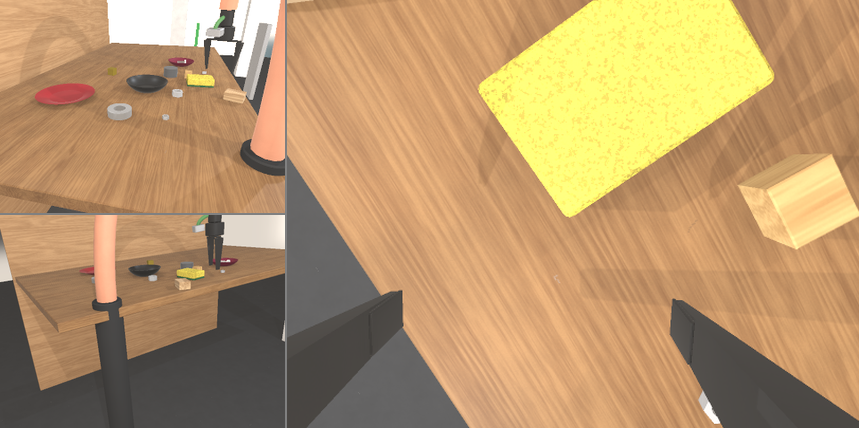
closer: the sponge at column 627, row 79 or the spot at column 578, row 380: The sponge at column 627, row 79.
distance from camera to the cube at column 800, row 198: 14.8 cm.
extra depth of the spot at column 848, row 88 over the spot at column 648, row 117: 2.7 cm.
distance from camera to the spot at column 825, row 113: 17.1 cm.
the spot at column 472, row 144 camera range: 17.4 cm.
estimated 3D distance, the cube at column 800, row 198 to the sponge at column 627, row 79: 8.3 cm.
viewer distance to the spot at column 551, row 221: 17.9 cm.
